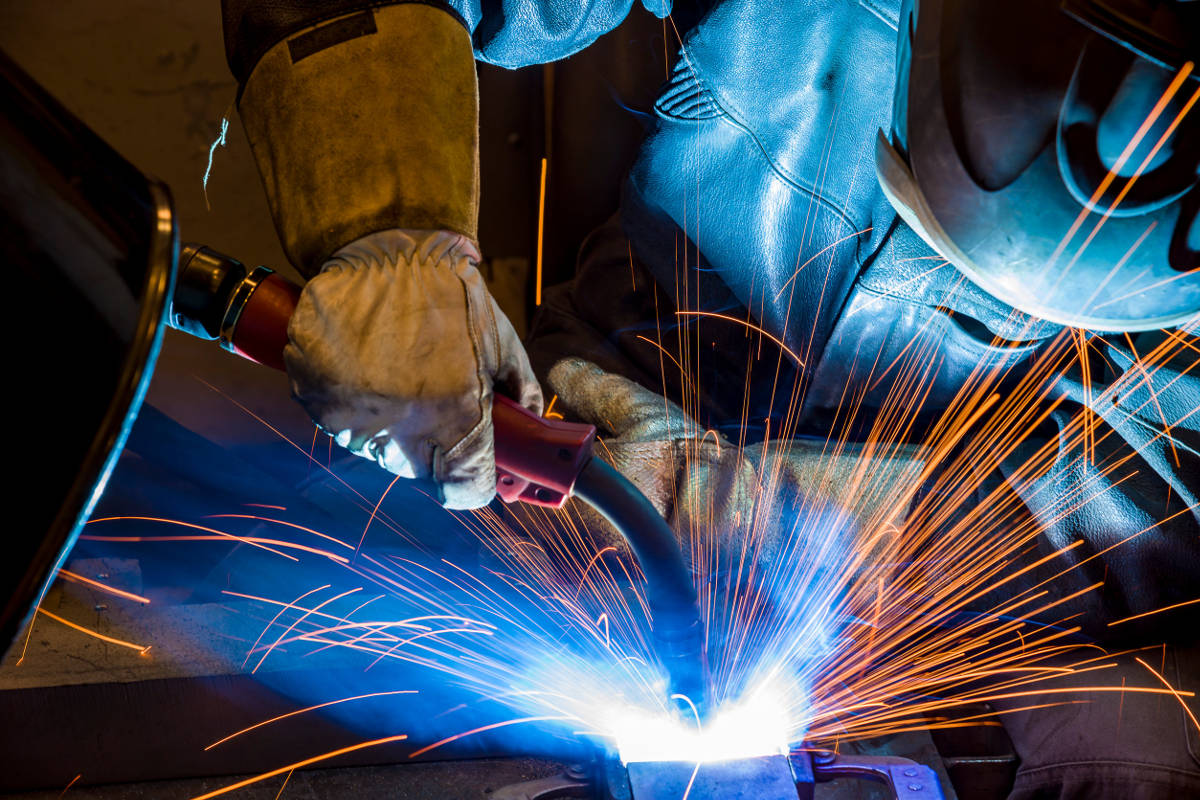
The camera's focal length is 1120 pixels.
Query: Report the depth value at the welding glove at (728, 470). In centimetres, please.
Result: 81.0 centimetres or so.
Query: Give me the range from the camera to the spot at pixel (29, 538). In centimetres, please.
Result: Close to 35.5 centimetres.
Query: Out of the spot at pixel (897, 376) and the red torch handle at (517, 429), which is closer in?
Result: The red torch handle at (517, 429) is nearer the lens.
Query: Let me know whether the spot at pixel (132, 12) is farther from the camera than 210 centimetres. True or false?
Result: false
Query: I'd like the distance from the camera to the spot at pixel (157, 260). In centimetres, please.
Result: About 38.1 centimetres.
